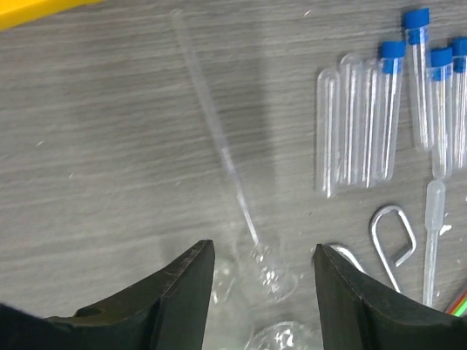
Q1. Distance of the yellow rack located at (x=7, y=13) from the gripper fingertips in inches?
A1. Approx. 5.9 in.

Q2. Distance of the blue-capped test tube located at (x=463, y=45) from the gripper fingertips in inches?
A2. Approx. 6.7 in.

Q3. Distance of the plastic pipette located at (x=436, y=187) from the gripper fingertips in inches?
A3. Approx. 6.1 in.

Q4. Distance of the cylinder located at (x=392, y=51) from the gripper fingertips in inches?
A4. Approx. 5.3 in.

